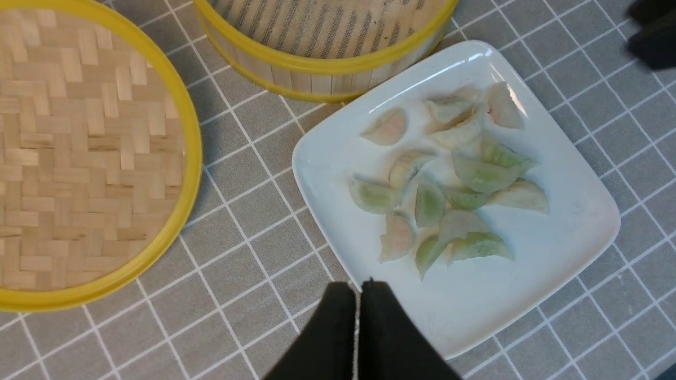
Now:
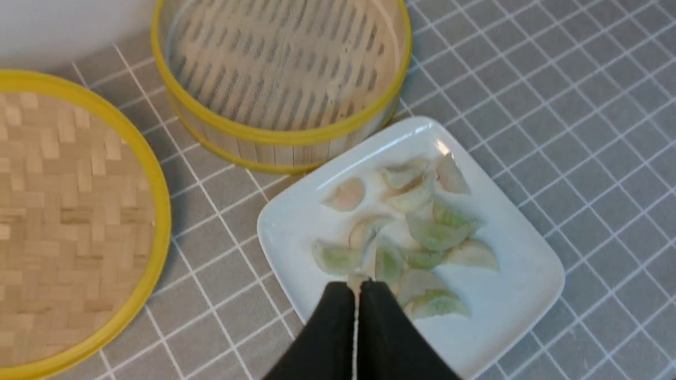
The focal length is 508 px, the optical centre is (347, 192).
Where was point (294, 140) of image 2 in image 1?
[333, 69]
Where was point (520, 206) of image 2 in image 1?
[578, 143]
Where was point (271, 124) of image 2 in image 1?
[307, 48]
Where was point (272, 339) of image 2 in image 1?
[306, 273]
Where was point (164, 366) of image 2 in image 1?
[200, 295]
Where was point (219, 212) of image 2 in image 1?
[252, 141]
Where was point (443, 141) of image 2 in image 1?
[499, 70]
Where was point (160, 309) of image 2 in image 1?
[195, 239]
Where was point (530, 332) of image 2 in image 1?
[576, 278]
